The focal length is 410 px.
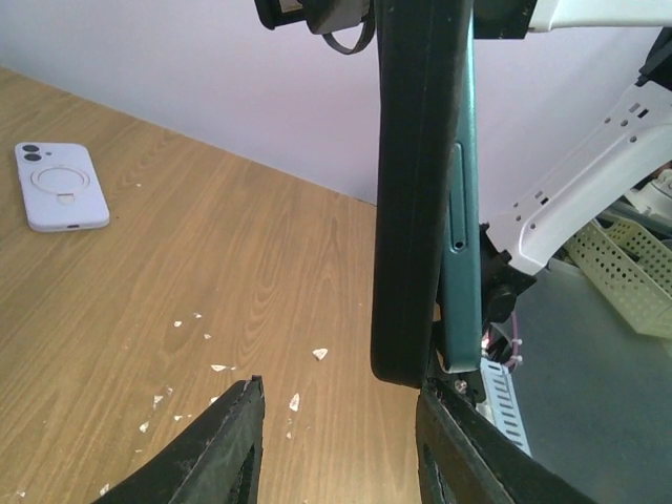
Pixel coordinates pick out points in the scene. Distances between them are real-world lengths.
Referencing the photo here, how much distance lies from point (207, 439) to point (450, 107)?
0.212 ft

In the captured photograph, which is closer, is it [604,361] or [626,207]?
[604,361]

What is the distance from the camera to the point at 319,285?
522 mm

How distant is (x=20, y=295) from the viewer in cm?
36.8

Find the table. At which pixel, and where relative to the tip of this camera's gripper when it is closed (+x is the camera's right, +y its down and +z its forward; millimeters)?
(263,273), offset (-87, -13, 404)

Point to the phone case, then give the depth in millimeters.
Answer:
(63, 187), 464 millimeters

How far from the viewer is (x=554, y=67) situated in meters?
0.61

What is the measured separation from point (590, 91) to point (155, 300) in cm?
68.8

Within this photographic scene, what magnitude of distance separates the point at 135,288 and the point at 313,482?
0.833ft

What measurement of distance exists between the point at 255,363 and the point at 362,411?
11.7 centimetres

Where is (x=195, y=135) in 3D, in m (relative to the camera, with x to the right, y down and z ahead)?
(-0.241, -0.209, 0.713)

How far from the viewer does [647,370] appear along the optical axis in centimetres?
65.7

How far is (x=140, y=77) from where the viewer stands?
659mm

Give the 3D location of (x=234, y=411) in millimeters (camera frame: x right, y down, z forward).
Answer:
(-19, 29, 77)

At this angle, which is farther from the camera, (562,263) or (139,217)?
(562,263)

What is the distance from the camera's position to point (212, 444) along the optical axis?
66 mm

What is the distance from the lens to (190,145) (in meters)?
0.64

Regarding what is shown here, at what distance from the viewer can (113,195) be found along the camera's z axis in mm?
501

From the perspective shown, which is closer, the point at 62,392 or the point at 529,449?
the point at 62,392
